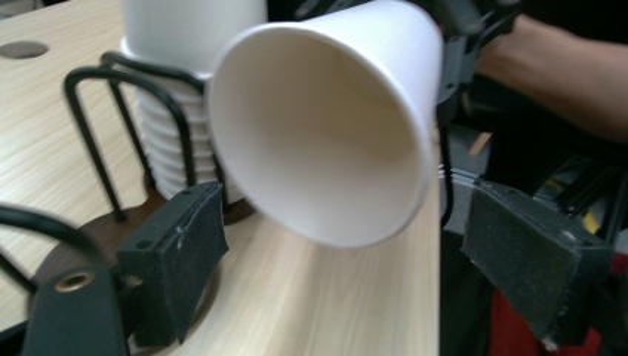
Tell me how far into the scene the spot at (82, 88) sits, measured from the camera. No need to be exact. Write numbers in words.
Thirty-five centimetres.
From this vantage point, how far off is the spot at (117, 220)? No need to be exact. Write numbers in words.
Twenty-three centimetres.
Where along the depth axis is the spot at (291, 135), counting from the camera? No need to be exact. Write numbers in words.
Sixteen centimetres.
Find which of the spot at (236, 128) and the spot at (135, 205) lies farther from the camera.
The spot at (135, 205).
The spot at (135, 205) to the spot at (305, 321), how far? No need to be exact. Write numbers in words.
Sixteen centimetres.
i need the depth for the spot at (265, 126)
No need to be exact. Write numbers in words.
Fifteen centimetres.
